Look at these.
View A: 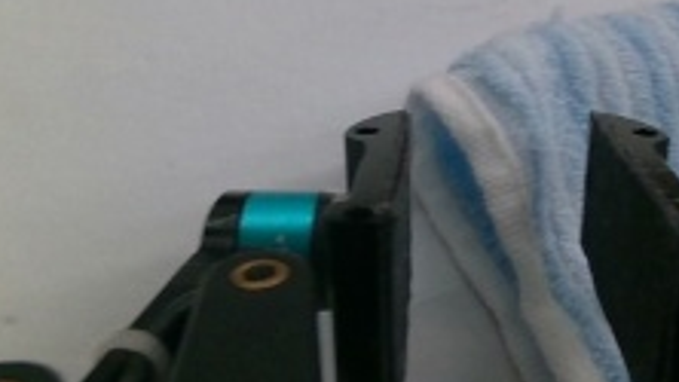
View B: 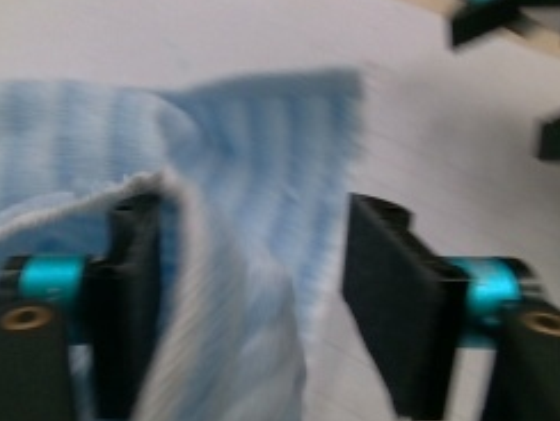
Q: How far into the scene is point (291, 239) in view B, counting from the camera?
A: 20.6 centimetres
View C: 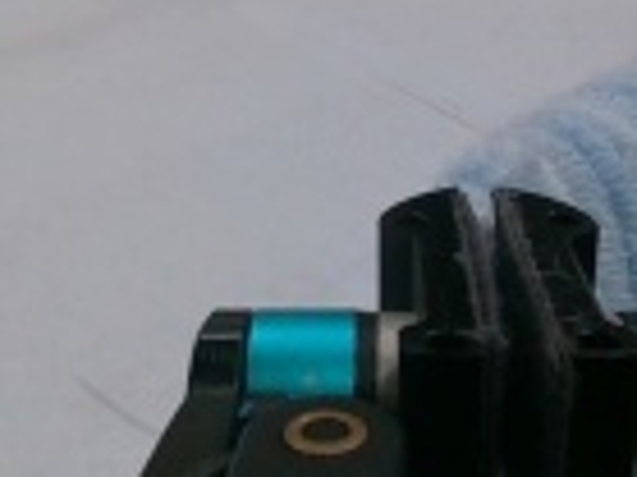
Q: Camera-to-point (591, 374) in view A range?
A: 10.6 centimetres
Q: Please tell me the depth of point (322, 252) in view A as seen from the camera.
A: 7.9 centimetres
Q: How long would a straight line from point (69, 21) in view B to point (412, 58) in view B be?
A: 23.8 centimetres
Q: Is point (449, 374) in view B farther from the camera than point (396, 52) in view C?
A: No
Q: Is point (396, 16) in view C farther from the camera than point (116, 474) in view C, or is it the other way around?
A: Point (396, 16) in view C
